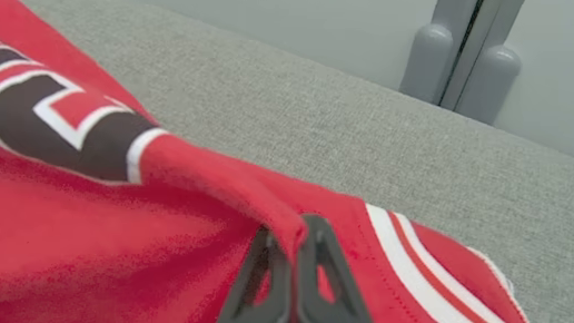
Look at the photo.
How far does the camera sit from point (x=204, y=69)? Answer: About 13 in
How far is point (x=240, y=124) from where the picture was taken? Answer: About 12 in
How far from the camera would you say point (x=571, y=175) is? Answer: About 12 in
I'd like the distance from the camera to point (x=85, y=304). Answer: About 6 in
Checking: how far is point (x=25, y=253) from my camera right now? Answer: About 6 in
